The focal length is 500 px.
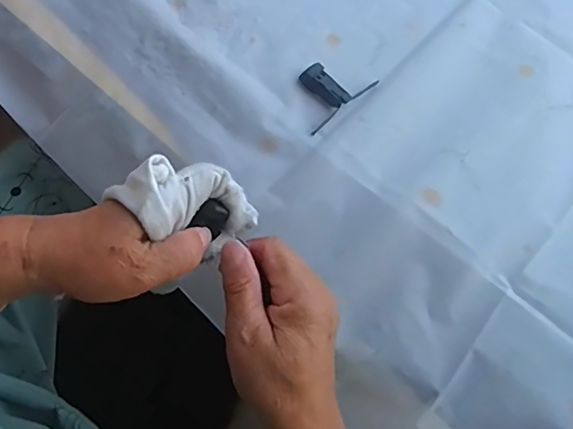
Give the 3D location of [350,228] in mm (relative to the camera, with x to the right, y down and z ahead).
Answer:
(45, 8, 407)

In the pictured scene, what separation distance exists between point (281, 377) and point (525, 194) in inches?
10.73

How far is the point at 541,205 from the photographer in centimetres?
44.5

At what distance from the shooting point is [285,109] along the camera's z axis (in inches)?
17.26

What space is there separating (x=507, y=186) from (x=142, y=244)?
31.0 centimetres

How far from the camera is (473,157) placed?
17.59 inches

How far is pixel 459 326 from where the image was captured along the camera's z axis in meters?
0.400

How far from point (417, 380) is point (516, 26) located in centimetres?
35.3

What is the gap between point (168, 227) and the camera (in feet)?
0.908

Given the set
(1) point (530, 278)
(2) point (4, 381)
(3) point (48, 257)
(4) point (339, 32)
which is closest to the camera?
(3) point (48, 257)

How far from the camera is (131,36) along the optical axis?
0.424 metres

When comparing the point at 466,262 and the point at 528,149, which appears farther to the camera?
the point at 528,149

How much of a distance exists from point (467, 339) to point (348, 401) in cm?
9.8

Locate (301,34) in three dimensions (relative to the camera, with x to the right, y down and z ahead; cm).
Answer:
(1.1, -17.4, 47.5)

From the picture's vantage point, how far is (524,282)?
0.426m

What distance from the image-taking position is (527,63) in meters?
0.494

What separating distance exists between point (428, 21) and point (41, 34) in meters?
0.372

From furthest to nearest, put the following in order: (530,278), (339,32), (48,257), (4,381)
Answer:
(339,32) > (530,278) > (4,381) > (48,257)

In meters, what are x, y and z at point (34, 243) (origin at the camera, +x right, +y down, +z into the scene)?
(-0.141, 0.016, 0.261)

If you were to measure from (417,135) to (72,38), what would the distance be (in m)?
0.317

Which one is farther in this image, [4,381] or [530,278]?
[530,278]

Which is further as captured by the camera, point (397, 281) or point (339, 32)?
point (339, 32)

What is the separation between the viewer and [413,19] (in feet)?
1.659
